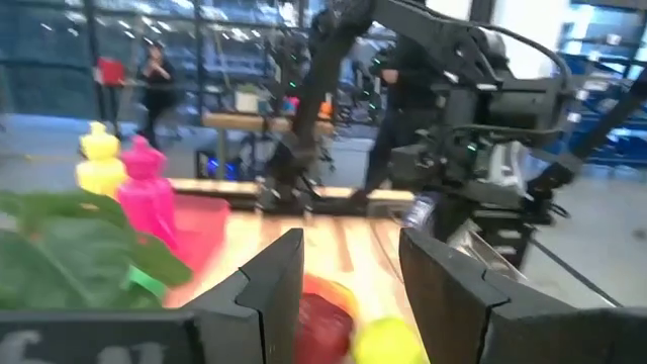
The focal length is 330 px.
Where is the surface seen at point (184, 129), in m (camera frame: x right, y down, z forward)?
(-1.749, -0.684, 4.044)

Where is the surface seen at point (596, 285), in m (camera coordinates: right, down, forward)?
(1.721, 0.637, 2.051)

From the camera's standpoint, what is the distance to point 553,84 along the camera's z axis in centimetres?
34.4

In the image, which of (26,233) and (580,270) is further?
(580,270)

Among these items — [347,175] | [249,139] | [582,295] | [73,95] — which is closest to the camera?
[582,295]

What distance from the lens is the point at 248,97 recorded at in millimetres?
2088

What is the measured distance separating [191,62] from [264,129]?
8.723 feet

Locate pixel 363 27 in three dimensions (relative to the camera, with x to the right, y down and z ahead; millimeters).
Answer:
(60, -251, 520)

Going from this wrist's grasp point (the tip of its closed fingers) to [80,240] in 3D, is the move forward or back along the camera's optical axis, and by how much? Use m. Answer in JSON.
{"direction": "forward", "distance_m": 0.071}

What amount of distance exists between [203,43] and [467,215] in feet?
13.866

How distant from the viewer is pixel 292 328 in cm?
8.5

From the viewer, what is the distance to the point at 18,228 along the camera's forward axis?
214 mm

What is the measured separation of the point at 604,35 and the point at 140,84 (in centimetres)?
585.0

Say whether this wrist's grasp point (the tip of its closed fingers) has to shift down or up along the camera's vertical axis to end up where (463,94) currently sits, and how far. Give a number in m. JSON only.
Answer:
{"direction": "up", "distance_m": 0.130}

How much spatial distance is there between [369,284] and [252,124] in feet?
5.195

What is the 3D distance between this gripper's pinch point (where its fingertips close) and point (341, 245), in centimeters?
51.8

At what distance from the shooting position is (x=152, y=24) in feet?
12.711

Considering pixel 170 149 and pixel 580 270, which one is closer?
pixel 580 270

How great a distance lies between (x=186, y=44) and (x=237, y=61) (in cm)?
63.3

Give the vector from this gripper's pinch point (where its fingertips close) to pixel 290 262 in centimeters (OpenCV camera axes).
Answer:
(-1.9, 0.0, -3.0)

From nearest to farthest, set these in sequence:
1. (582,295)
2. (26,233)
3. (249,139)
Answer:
(26,233), (582,295), (249,139)

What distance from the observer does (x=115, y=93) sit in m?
3.935

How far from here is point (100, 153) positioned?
0.505 m

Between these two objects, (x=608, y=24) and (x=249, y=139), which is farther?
(x=608, y=24)

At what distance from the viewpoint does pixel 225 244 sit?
1.939ft

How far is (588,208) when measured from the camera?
3344 mm

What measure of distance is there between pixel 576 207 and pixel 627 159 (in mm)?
1819
